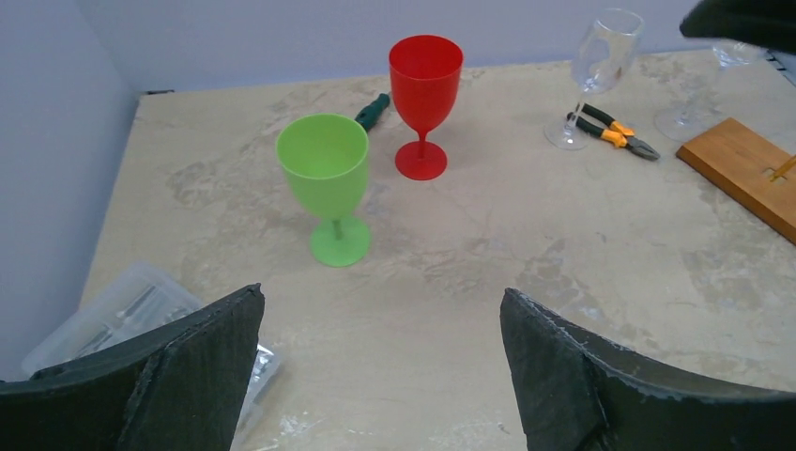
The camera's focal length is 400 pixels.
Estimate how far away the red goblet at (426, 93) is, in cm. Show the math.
Actual span ~ 18.3 cm
Endpoints: (426, 35), (426, 179)
Apparent span = 179 - 35 = 144 px
Distance from the camera = focal length * actual span / apparent span = 400 * 18.3 / 144 = 50.8 cm
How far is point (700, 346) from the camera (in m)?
0.437
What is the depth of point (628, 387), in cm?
6.6
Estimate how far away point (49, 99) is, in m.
0.465
